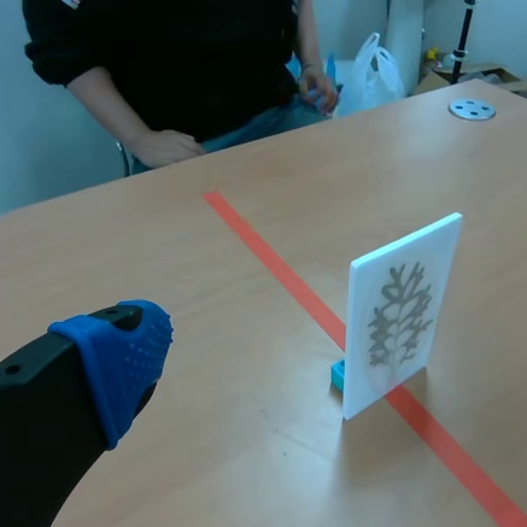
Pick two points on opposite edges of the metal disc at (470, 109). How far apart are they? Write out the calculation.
True span ≈ 7.6 cm
Edges: (449, 109), (493, 109)
Span in pixels = 493 − 449 = 44 px
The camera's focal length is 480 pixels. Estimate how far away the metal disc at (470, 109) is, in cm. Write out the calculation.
Distance = focal length × true span / span in pixels = 480 × 7.6 / 44 = 82.9 cm
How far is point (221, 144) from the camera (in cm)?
99.2
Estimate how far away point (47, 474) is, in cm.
7.5
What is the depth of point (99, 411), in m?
0.086
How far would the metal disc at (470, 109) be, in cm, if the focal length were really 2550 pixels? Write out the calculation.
Distance = focal length × true span / span in pixels = 2550 × 7.6 / 44 = 440.5 cm
